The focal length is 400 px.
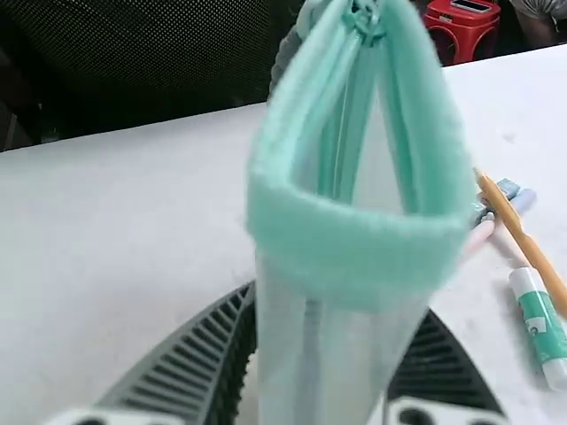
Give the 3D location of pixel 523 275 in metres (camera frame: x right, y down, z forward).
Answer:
(0.138, 0.039, 0.224)

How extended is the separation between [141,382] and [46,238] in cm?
21.5

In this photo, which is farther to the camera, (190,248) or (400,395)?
(190,248)

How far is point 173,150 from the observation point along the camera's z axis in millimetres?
312

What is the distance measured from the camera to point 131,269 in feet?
0.83

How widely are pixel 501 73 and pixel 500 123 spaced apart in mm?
77

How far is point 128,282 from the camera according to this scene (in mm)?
247

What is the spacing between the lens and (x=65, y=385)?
0.21m

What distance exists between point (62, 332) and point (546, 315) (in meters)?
0.26

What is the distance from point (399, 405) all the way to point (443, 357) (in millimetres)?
18

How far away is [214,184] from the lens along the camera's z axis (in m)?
0.29

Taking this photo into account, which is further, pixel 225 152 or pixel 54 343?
pixel 225 152

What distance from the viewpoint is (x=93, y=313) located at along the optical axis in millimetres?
235

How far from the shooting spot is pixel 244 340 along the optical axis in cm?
10.8

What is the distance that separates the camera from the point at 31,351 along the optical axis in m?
0.22

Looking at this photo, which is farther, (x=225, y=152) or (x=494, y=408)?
(x=225, y=152)

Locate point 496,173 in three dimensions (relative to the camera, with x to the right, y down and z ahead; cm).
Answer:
(17.0, -2.5, 31.1)
